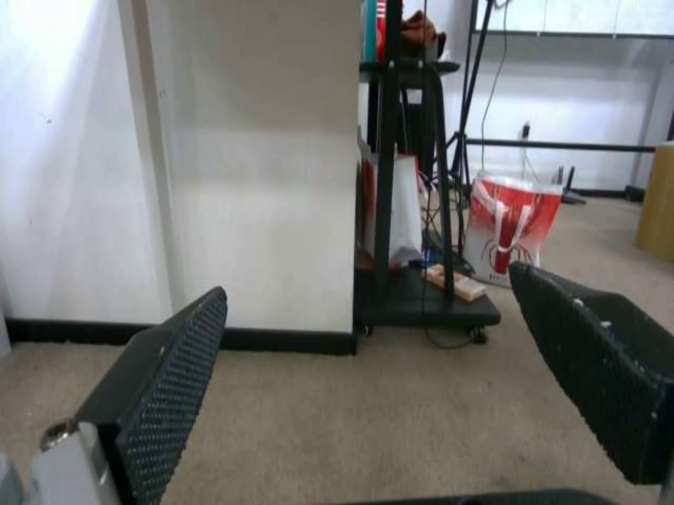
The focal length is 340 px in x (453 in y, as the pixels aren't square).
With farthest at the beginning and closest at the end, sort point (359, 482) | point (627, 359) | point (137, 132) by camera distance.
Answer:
point (137, 132) → point (359, 482) → point (627, 359)

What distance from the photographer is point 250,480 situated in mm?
602

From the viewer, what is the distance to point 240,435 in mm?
688

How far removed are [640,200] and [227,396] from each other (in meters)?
3.463

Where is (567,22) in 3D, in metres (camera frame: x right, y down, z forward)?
(1.549, -1.225, 2.309)

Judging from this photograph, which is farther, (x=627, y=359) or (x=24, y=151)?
(x=24, y=151)

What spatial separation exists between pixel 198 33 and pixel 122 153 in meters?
0.283

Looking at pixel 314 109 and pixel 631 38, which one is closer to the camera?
pixel 314 109

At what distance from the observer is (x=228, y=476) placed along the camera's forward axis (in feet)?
1.987

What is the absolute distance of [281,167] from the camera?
31.77 inches

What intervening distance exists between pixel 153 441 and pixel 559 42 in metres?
3.394

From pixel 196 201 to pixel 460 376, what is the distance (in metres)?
0.734

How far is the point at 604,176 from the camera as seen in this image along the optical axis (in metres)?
2.888

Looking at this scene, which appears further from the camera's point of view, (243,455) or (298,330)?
(298,330)

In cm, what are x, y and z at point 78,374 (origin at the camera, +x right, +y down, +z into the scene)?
(-63.9, 20.8, 82.3)

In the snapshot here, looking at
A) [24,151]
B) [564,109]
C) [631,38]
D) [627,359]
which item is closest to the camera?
[627,359]

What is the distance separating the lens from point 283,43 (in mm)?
739

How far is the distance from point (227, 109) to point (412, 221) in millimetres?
596

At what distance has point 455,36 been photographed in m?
2.521

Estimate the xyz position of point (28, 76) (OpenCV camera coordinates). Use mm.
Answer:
(-706, -314, 756)

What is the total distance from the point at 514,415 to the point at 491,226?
0.653m

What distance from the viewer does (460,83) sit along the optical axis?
8.541 ft

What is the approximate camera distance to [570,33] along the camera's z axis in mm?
2350
